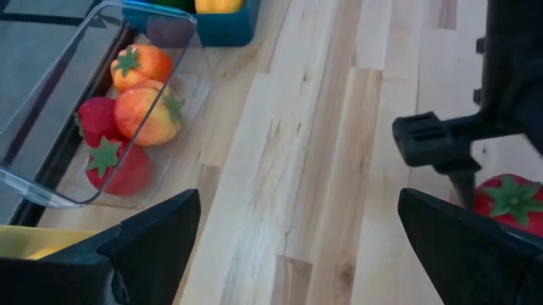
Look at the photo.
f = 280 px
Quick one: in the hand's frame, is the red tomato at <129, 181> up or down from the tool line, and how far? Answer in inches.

Down 3.1 inches.

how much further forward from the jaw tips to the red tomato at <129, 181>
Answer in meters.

Around 0.185 meters.

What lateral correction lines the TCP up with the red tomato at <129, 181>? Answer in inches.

Left 6.9 inches.

